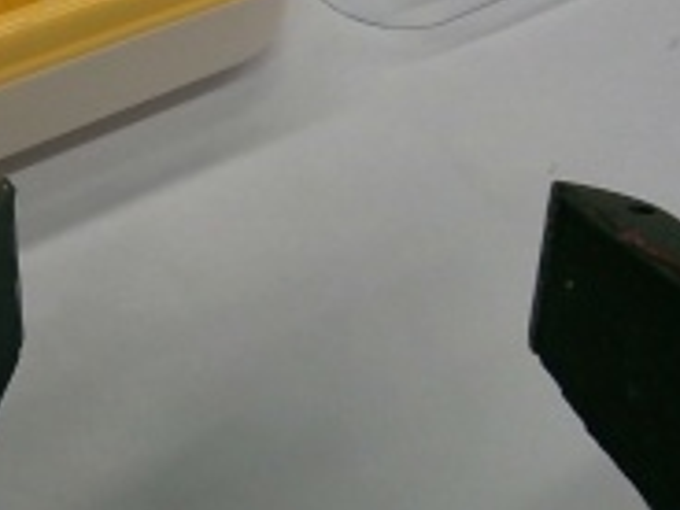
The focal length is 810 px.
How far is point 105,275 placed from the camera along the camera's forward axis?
143mm

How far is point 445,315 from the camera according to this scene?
0.498ft

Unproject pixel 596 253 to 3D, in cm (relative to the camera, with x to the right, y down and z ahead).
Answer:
(2.7, 0.0, 9.2)

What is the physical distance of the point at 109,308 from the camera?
13.9 cm

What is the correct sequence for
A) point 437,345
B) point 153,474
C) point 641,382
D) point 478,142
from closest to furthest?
point 641,382, point 153,474, point 437,345, point 478,142

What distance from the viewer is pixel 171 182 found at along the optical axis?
156 millimetres

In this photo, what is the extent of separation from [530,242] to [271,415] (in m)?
0.063

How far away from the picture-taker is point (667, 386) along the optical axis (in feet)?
0.273

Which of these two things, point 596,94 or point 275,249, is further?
point 596,94

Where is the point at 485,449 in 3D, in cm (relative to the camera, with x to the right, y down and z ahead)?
(2.3, 3.1, 14.0)

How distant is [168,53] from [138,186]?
1.06 inches

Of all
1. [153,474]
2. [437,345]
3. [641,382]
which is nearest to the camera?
[641,382]

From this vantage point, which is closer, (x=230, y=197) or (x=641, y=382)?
(x=641, y=382)

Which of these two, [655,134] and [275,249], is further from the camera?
[655,134]

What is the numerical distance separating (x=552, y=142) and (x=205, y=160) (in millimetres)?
74

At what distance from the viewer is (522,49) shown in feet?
0.630

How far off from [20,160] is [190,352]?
0.175 ft

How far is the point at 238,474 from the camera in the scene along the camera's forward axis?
13.0 cm

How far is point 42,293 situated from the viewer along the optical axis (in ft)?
0.454

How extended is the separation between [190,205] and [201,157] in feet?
0.039

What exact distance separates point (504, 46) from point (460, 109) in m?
0.025

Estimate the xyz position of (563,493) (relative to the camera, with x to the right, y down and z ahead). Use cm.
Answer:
(3.5, 3.8, 13.9)

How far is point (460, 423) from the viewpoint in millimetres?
142
